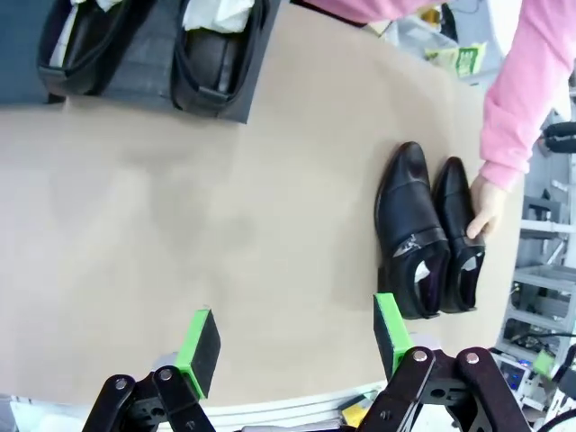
### I need to know which of the placed shoes at [215, 54] and the surface at [289, 115] is farther from the camera.
surface at [289, 115]

### Estimate depth: the surface at [254, 286]. [metres] Digits only.
0.432

### What's the camera's distance to the loose shoes at [409, 225] in metres? Digits only.
0.456

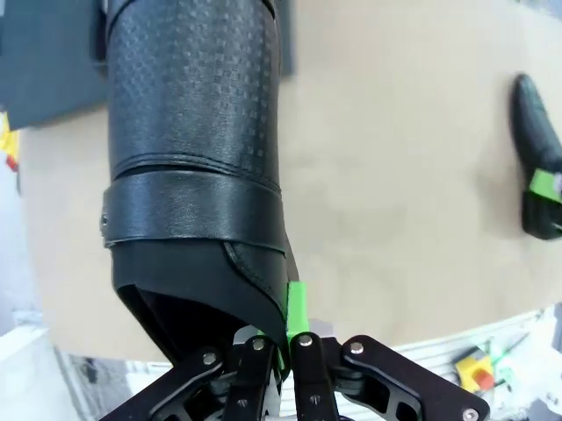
### I need to know which of the surface at [39, 292] and the surface at [190, 366] is farther from the camera.
surface at [39, 292]

### Estimate depth: the shoe at [193, 131]. [metres] Digits only.
0.091

### What's the camera's distance to the surface at [477, 273] in metres? Digits only.
0.445

